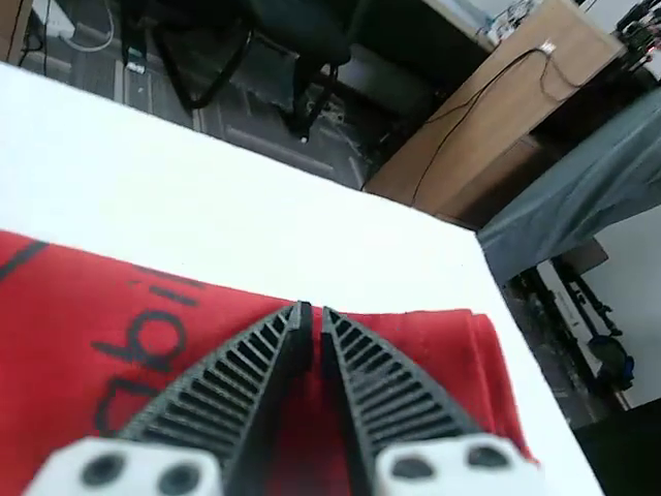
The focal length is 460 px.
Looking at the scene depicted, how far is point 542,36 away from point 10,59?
1.283 metres

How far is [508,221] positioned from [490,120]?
1.034 ft

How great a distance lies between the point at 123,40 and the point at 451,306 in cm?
157.6

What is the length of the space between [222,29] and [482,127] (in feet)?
3.211

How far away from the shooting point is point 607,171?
50.53 inches

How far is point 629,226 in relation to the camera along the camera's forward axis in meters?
2.261

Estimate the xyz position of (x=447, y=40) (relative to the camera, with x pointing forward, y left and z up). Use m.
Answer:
(1.769, -0.407, 0.785)

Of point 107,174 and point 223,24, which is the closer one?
point 107,174

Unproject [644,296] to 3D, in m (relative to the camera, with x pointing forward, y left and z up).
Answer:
(2.167, -1.413, -0.221)

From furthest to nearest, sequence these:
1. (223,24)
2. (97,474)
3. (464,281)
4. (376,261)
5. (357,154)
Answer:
1. (357,154)
2. (223,24)
3. (464,281)
4. (376,261)
5. (97,474)

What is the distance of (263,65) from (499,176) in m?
1.077

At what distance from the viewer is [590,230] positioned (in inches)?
59.25

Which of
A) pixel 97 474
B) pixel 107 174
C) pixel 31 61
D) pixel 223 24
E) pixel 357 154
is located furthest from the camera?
pixel 357 154

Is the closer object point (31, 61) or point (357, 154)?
point (31, 61)

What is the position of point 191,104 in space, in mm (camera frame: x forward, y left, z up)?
(1494, 475, 459)

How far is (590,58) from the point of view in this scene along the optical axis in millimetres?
1173

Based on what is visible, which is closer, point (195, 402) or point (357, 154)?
point (195, 402)

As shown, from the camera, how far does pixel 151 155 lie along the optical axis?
0.741 feet

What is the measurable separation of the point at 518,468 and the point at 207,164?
0.698 ft

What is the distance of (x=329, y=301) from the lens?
235 millimetres

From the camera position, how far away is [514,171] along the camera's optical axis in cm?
149.0

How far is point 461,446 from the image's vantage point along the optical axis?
0.078 m

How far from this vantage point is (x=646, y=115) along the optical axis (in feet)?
3.859
